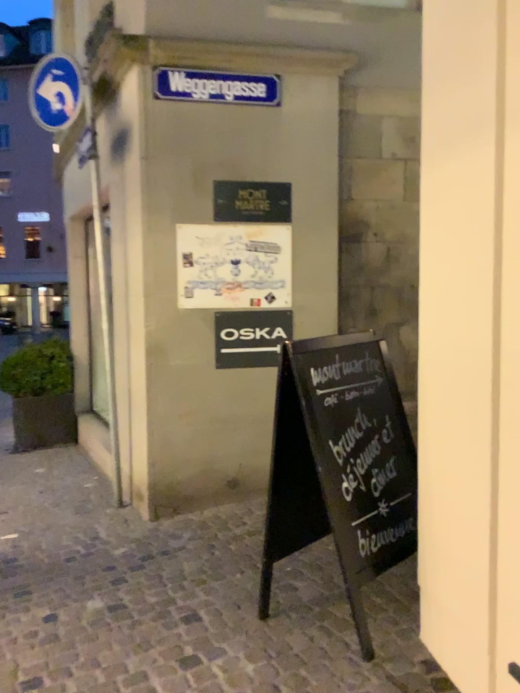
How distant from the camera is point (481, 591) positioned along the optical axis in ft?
6.47

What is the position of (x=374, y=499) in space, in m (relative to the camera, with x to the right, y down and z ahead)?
(0.49, 0.65, 2.59)

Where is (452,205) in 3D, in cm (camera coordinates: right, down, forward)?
(65, -48, 205)

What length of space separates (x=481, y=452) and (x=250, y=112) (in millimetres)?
3003

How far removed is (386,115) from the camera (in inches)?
174

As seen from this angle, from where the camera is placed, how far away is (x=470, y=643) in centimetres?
206

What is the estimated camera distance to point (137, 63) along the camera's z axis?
157 inches

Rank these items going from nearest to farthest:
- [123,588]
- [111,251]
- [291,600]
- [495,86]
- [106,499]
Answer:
[495,86] → [291,600] → [123,588] → [111,251] → [106,499]

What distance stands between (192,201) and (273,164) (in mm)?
625

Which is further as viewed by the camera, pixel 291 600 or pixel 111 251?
pixel 111 251

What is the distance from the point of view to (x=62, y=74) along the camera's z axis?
14.2 feet

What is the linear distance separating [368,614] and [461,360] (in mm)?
1249

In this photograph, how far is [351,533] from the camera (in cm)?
242

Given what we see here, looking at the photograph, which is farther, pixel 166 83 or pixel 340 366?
pixel 166 83

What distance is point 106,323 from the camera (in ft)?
15.9

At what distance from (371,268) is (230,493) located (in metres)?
1.93

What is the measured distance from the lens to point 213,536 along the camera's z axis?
368 centimetres

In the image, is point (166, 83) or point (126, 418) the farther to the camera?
point (126, 418)

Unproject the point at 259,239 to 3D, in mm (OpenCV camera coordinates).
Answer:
(-5, -741, 4191)

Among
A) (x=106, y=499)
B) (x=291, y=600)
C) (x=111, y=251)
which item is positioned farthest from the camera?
(x=106, y=499)

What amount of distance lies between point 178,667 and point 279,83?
3.52 meters

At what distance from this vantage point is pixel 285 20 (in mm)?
4184

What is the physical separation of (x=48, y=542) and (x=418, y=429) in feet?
8.43
